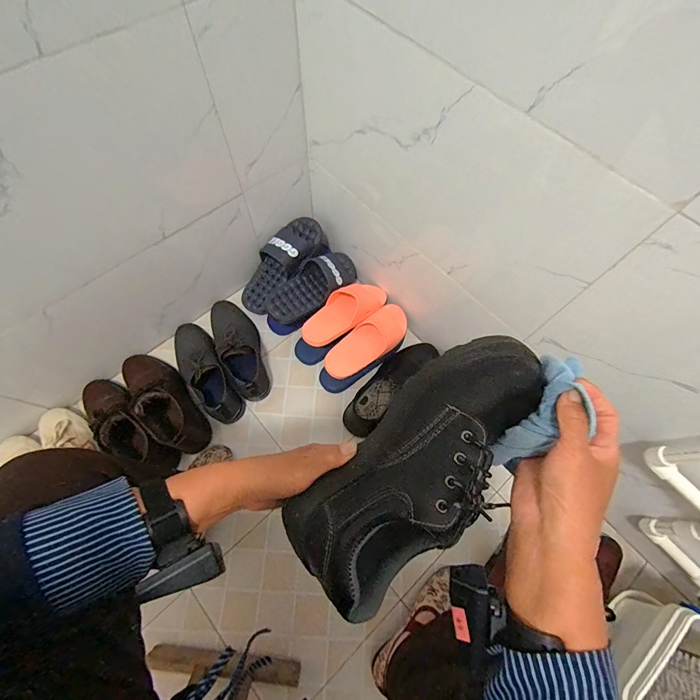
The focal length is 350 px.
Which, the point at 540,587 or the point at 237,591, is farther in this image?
the point at 237,591

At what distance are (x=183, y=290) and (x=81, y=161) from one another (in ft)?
1.12

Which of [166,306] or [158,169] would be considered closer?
[158,169]

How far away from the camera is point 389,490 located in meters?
0.29

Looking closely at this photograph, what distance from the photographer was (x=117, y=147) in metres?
0.52

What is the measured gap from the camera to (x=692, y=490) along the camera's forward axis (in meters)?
0.49

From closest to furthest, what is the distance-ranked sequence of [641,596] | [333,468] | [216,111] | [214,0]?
1. [333,468]
2. [214,0]
3. [216,111]
4. [641,596]

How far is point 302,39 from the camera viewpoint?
0.56 m

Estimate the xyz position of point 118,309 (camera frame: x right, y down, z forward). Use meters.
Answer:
(-0.479, -0.084, 0.723)

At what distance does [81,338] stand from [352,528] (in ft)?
2.34

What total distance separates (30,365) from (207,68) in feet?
2.04

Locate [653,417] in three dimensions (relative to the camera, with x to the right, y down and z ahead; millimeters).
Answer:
(439, 98, 505)

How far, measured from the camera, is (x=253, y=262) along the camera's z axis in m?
0.89

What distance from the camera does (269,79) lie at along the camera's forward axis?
58.3 centimetres

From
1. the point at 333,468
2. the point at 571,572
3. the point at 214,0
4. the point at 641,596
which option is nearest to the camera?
the point at 571,572

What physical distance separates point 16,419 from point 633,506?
133.8 cm

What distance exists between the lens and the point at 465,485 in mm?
275

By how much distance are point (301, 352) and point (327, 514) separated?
1.905ft

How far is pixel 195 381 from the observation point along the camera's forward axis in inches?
30.19

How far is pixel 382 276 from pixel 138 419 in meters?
0.64

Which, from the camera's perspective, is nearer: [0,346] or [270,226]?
[0,346]

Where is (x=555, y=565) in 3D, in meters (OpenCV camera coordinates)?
(0.144, 0.151, 0.245)

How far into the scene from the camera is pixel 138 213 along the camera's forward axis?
0.60 m
